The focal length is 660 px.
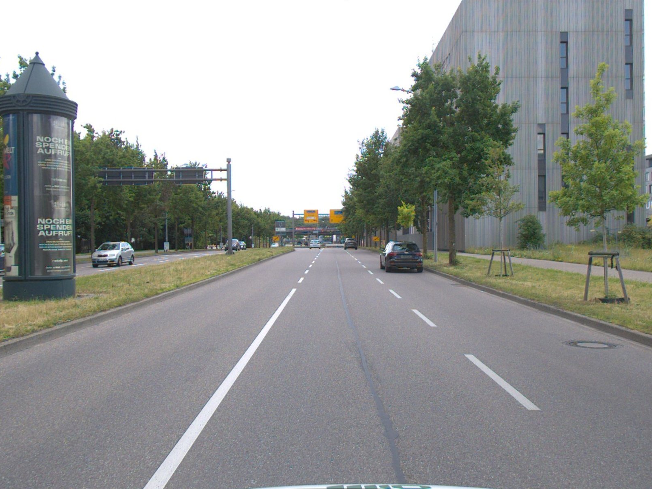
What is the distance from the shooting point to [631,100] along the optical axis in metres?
63.7

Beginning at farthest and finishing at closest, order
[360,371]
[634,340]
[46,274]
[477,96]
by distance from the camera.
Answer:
[477,96] → [46,274] → [634,340] → [360,371]

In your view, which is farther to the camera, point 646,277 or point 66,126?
point 646,277

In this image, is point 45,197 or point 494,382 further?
point 45,197

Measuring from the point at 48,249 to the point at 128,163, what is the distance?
144 ft

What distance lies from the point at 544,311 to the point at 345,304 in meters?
4.51

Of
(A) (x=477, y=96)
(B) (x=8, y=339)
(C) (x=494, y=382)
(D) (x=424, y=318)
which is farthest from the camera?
(A) (x=477, y=96)

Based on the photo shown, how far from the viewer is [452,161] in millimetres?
31933

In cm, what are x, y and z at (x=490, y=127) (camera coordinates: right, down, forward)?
(860, -583, 3417)

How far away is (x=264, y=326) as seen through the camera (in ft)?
37.8

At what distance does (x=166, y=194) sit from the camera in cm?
7473

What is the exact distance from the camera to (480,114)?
35.1m

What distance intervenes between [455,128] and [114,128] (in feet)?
109

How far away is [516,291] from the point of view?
1777 cm

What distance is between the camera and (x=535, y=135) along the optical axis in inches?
2511

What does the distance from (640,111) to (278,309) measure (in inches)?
2377

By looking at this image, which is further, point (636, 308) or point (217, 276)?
point (217, 276)

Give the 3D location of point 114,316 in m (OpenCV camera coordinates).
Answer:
(-3.98, 1.29, 12.54)

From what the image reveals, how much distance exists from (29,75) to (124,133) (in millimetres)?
42602

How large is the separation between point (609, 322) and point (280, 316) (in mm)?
6097

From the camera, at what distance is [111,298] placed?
14089mm

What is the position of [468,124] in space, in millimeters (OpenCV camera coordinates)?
(7491, -6055, 34497)

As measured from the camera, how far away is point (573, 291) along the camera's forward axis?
17.1 m
